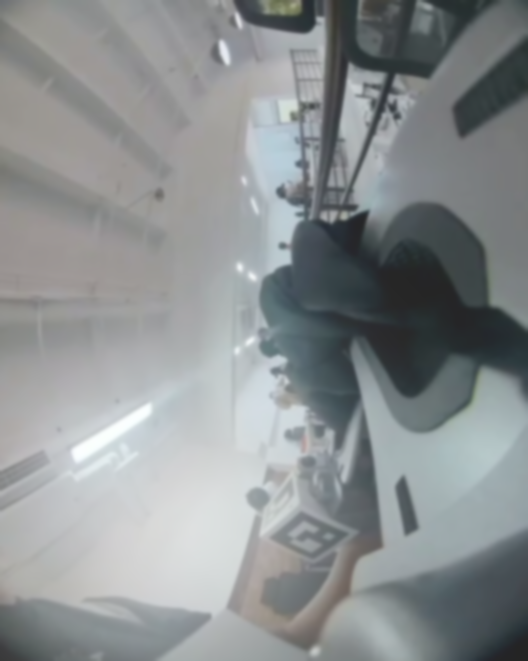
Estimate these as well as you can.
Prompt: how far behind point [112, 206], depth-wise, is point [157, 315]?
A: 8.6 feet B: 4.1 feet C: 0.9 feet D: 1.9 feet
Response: B

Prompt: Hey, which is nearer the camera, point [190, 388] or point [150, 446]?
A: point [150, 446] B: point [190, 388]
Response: A

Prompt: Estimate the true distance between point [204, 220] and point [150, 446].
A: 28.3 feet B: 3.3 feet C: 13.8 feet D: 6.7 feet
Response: C

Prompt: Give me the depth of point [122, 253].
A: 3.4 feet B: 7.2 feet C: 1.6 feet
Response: B

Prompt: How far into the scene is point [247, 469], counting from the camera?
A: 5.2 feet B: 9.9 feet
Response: B

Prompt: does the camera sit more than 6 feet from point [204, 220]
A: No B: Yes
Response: B

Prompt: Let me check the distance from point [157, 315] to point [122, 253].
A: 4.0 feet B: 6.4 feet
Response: A

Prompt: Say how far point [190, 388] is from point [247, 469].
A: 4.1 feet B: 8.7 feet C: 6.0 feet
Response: C

